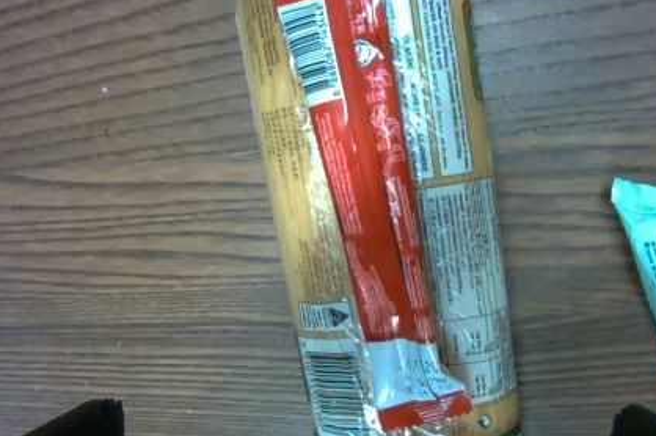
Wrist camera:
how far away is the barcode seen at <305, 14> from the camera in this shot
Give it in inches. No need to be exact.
The barcode seen at <305, 14> sits about 6 inches away.
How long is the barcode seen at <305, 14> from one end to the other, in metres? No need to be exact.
About 0.03 metres.
